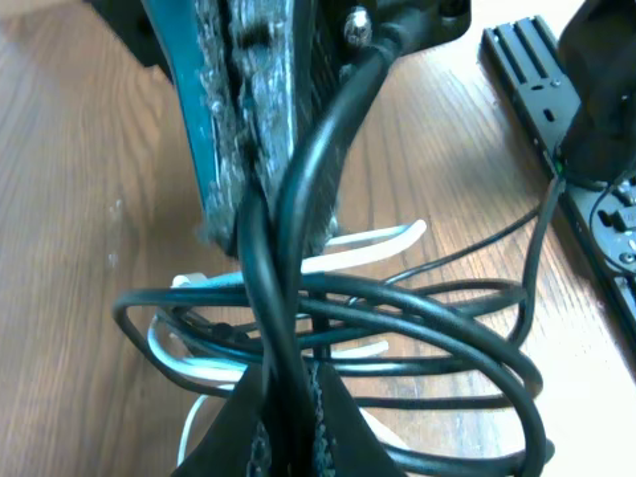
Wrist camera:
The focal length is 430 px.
Q: Give me the range from the camera to point (370, 228).
a) 405 millimetres
b) 1282 millimetres
c) 227 millimetres
d) 720 millimetres
A: a
Q: How far away does point (326, 154) sit from the point where this was shot?
a) 136 millimetres
b) 45 millimetres
c) 238 millimetres
d) 78 millimetres
A: d
Q: Quick one: point (188, 448) nearer the lens than point (92, 198)?
a) Yes
b) No
A: a
Q: How much distance separates the camera from point (278, 199)?
a) 75 millimetres
b) 43 millimetres
A: a
Q: What depth does the camera see point (256, 119) at?
a) 108 millimetres
b) 77 millimetres
c) 55 millimetres
A: b
Q: Could you work out the distance between point (326, 154) and point (256, 119)?
A: 14 millimetres.
